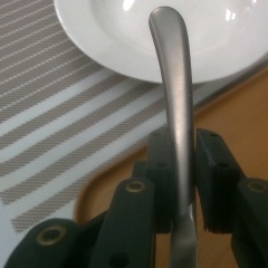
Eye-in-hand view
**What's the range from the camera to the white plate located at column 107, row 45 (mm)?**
205mm

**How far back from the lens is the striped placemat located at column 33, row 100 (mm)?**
220mm

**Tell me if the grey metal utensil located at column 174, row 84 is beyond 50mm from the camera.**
Yes

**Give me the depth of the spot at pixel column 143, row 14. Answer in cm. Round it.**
24cm

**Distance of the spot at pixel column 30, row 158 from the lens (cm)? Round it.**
20cm

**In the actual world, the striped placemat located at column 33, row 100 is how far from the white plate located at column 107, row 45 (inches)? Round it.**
3in

